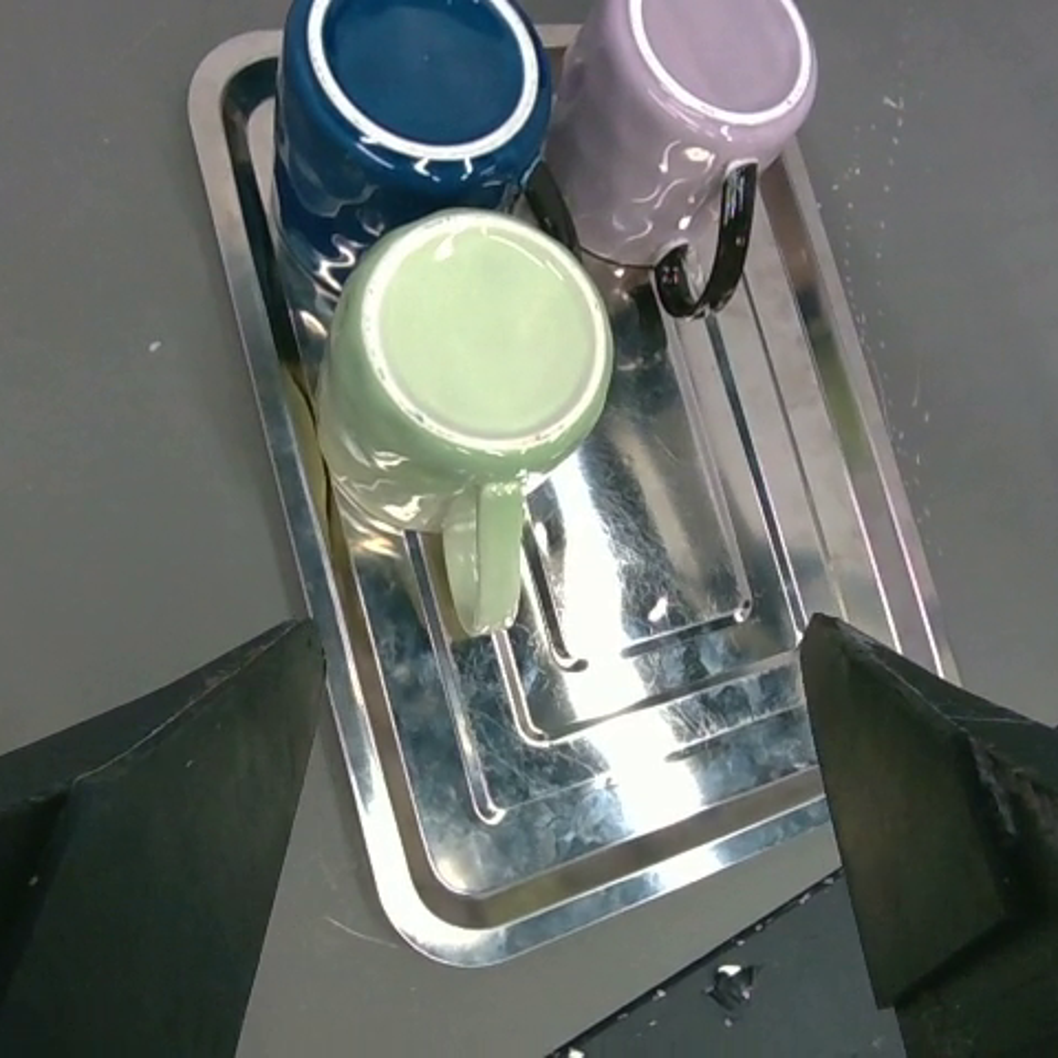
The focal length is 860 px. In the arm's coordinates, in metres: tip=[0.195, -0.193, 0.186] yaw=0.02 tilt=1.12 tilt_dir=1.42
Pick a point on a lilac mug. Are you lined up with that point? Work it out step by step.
Lilac mug: at (682, 93)
Spot straight below the gripper: (407, 684)
Error right in the image ~ 0.068 m
Error up in the image ~ 0.189 m
Image right, in the arm's axes = (cos(yaw), sin(yaw)) = (cos(0.02), sin(0.02)) = (1.000, 0.020)
Image up, in the arm's axes = (-sin(yaw), cos(yaw)) = (-0.020, 1.000)
Move = error right * image right + error up * image up = 0.068 * (1.000, 0.020) + 0.189 * (-0.020, 1.000) = (0.064, 0.190) m
Goal = tip + move = (0.195, -0.193) + (0.064, 0.190) = (0.259, -0.003) m
Distance to move = sqrt(0.064**2 + 0.190**2) = 0.200 m
Lined up (within 0.02 m)? 0.200 >= 0.02, so no
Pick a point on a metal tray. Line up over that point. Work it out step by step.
Metal tray: at (558, 770)
Spot straight below the gripper: (407, 684)
Error right in the image ~ 0.057 m
Error up in the image ~ -0.030 m
Image right, in the arm's axes = (cos(yaw), sin(yaw)) = (cos(0.02), sin(0.02)) = (1.000, 0.020)
Image up, in the arm's axes = (-sin(yaw), cos(yaw)) = (-0.020, 1.000)
Move = error right * image right + error up * image up = 0.057 * (1.000, 0.020) + (-0.030) * (-0.020, 1.000) = (0.058, -0.029) m
Goal = tip + move = (0.195, -0.193) + (0.058, -0.029) = (0.253, -0.222) m
Distance to move = sqrt(0.058**2 + (-0.029)**2) = 0.065 m
Lined up already (within 0.02 m)? 0.065 >= 0.02, so no
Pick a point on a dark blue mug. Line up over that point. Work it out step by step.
Dark blue mug: at (413, 100)
Spot straight below the gripper: (407, 684)
Error right in the image ~ -0.020 m
Error up in the image ~ 0.165 m
Image right, in the arm's axes = (cos(yaw), sin(yaw)) = (cos(0.02), sin(0.02)) = (1.000, 0.020)
Image up, in the arm's axes = (-sin(yaw), cos(yaw)) = (-0.020, 1.000)
Move = error right * image right + error up * image up = -0.020 * (1.000, 0.020) + 0.165 * (-0.020, 1.000) = (-0.023, 0.165) m
Goal = tip + move = (0.195, -0.193) + (-0.023, 0.165) = (0.172, -0.028) m
Distance to move = sqrt((-0.023)**2 + 0.165**2) = 0.167 m
Lined up already (within 0.02 m)? 0.167 >= 0.02, so no
